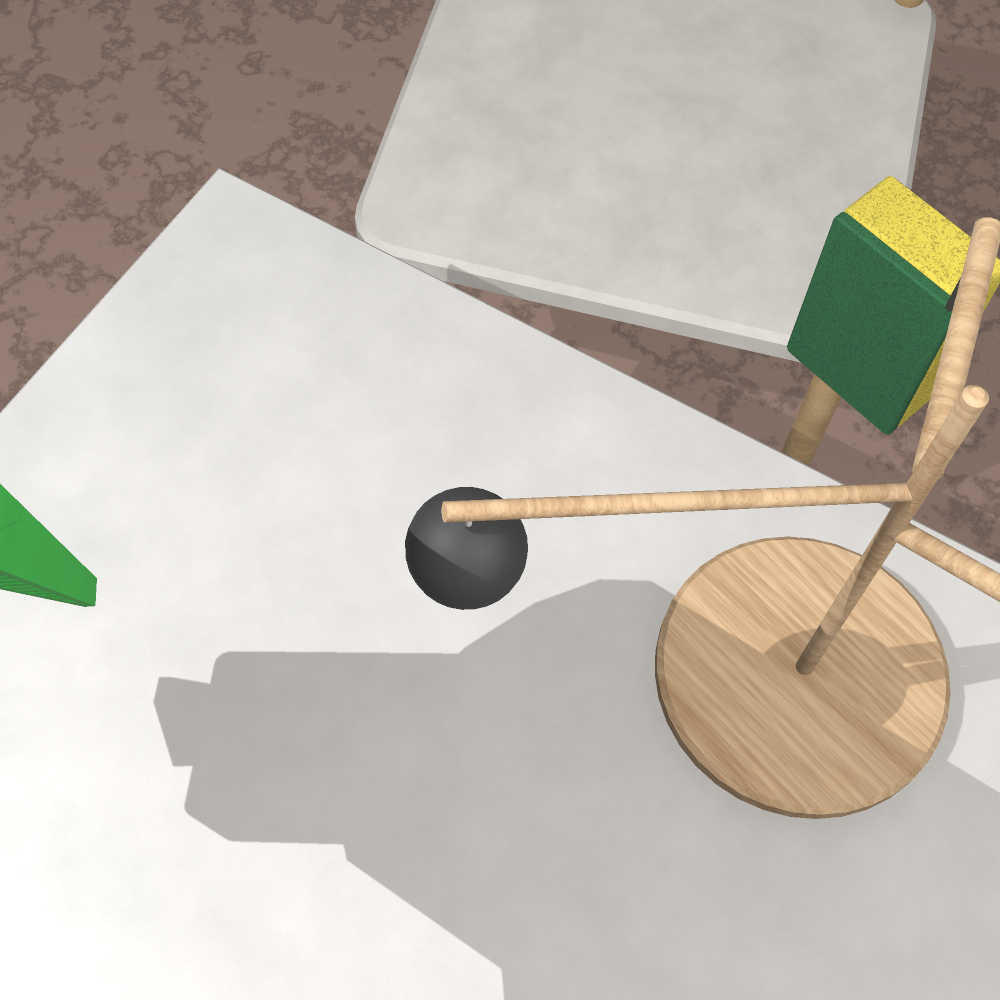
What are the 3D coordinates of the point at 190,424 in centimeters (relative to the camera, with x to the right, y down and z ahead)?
(-16.4, -4.0, 74.3)

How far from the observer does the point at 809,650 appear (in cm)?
65.1

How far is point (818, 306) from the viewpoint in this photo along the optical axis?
0.65 meters

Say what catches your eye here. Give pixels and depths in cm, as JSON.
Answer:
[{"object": "sponge", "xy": [882, 303], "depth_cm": 61.1}]

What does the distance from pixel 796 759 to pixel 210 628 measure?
289mm

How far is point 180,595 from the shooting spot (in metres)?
0.70

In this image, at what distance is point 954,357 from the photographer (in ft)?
1.69

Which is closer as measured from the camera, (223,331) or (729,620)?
(729,620)

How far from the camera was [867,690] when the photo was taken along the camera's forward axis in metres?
0.67

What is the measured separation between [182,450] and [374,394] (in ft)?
0.35

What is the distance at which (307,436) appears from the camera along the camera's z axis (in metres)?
0.74

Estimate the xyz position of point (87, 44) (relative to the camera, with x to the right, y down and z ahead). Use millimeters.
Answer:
(-538, -594, 1826)

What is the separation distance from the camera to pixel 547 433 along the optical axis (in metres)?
0.75

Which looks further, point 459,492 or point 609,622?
point 609,622

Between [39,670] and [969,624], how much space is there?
0.46 meters

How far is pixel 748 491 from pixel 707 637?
0.20 meters

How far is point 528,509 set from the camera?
1.518ft

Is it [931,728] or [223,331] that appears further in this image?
[223,331]
